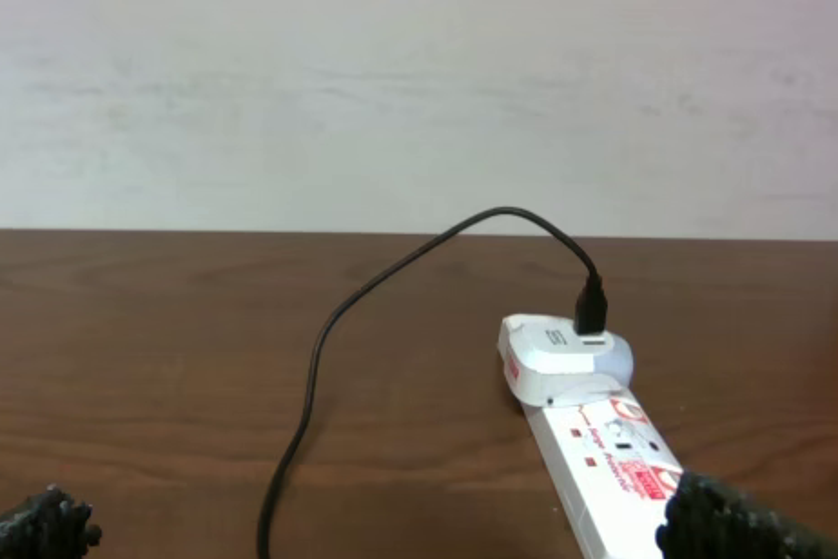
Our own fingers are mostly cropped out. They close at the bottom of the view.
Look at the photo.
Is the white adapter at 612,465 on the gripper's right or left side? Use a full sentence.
Compared with the jaws, the white adapter at 612,465 is off to the right.
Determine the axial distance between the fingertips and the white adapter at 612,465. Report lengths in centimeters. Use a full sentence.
Projected onto the approach axis, the distance from the fingertips to the white adapter at 612,465 comes to 16.9 centimeters.
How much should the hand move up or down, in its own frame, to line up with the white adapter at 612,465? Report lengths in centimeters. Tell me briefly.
Shift 11.7 centimeters down.
